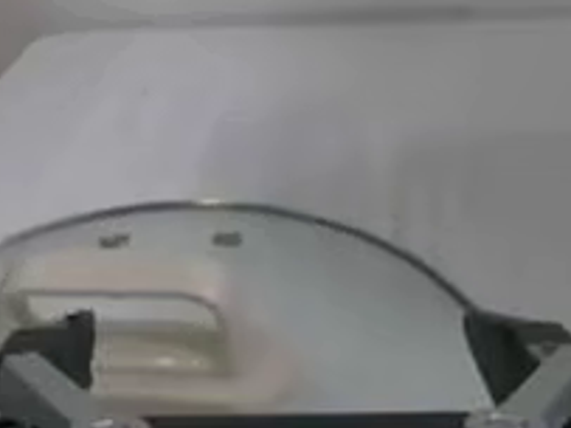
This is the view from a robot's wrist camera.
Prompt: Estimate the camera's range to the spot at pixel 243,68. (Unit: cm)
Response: approximately 62.0 centimetres

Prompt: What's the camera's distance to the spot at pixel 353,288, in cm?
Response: approximately 40.5 centimetres

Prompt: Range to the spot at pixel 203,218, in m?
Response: approximately 0.456 metres

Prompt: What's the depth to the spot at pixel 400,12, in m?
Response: approximately 0.680 metres

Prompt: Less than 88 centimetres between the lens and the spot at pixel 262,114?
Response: yes

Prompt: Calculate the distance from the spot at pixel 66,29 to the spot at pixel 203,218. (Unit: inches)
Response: approximately 12.7 inches

